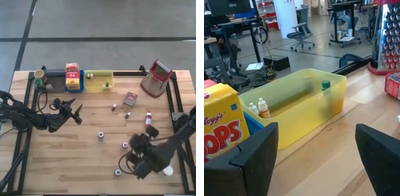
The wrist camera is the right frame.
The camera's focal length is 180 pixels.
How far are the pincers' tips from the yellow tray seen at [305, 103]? 6.7 in.
